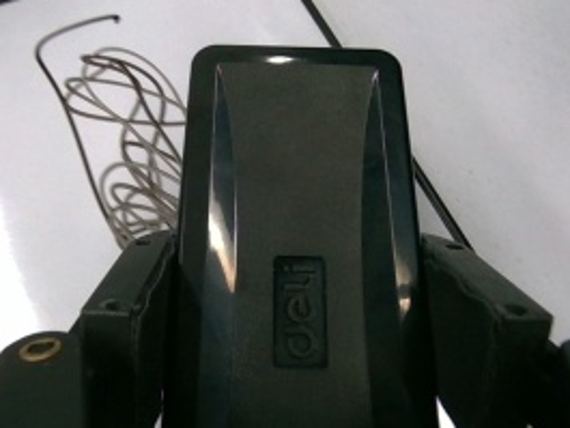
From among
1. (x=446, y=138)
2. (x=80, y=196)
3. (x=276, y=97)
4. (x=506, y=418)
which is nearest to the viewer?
(x=506, y=418)

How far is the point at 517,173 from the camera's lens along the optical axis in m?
0.15

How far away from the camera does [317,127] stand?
3.55 inches

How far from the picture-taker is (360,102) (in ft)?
0.30

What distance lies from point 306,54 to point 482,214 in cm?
8.3

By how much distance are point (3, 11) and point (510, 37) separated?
0.18 metres

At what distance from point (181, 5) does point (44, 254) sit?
0.10 m

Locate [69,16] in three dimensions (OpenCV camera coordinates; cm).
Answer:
(-7.6, -7.0, 16.2)

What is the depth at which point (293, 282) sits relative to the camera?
0.08 meters

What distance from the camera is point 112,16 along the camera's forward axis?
163 millimetres

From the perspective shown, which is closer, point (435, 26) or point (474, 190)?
point (474, 190)

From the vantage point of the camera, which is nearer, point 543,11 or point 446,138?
point 446,138

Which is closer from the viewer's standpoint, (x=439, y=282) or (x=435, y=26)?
(x=439, y=282)

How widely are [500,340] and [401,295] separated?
2.0 centimetres

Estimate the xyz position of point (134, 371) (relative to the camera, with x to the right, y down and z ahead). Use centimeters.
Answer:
(-2.0, 2.1, 6.1)

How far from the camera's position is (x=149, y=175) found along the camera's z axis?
14.0 centimetres

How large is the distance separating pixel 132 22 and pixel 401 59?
95 mm

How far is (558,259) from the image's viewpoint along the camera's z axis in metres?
0.14

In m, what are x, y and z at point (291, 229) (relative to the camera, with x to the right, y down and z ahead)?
(0.001, 0.003, 0.083)

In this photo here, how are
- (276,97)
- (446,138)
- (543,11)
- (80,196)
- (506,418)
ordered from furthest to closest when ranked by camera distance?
(543,11) → (446,138) → (80,196) → (276,97) → (506,418)

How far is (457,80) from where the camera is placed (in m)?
0.17

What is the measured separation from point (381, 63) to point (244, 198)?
0.130 ft

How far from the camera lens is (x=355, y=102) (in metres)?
0.09
